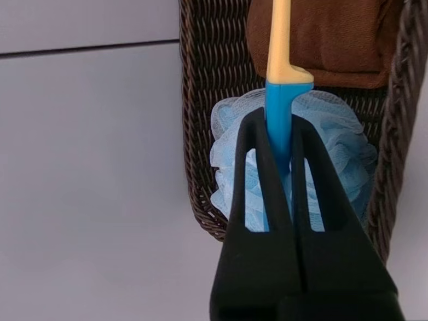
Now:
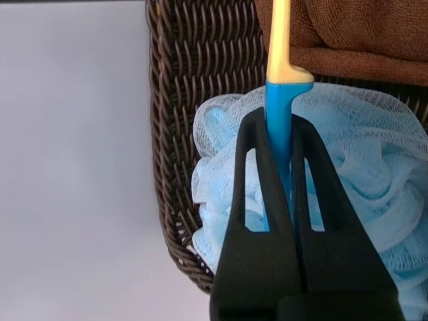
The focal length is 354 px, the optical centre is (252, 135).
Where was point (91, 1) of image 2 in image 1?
[147, 45]
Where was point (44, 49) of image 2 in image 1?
[121, 74]
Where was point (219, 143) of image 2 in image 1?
[227, 127]
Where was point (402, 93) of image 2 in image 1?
[343, 95]
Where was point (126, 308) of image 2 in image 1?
[164, 262]
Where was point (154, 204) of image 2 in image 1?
[183, 180]
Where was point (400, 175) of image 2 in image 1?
[329, 137]
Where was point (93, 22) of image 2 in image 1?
[148, 58]
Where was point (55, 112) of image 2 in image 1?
[125, 113]
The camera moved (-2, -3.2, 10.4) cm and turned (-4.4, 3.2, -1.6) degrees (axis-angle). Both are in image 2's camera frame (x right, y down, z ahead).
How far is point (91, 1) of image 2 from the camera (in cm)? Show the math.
Match in image 1: (147, 45)
Lens distortion: small
With the camera's turn undone = (147, 45) rotated by (4.4, -3.2, 1.6) degrees = (125, 10)
Shift in x = 125 − 91 = 34 px
Pixels from centre = 125 − 252 = -127 px
Depth = (focal length × move right − pixels from centre × move ahead) ÷ shift = (354 × (-2) − (-127) × 10.4) ÷ 34 = (-708 − (-1320.8)) ÷ 34 = 612.8 ÷ 34 = 18.0 cm
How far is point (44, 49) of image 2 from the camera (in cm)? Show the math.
Match in image 1: (121, 74)
Lens distortion: small
With the camera's turn undone = (121, 74) rotated by (4.4, -3.2, 1.6) degrees = (98, 40)
Shift in x = 98 − 44 = 54 px
Pixels from centre = 98 − 252 = -154 px
Depth = (focal length × move right − pixels from centre × move ahead) ÷ shift = (354 × (-2) − (-154) × 10.4) ÷ 54 = (-708 − (-1601.6)) ÷ 54 = 893.6 ÷ 54 = 16.5 cm
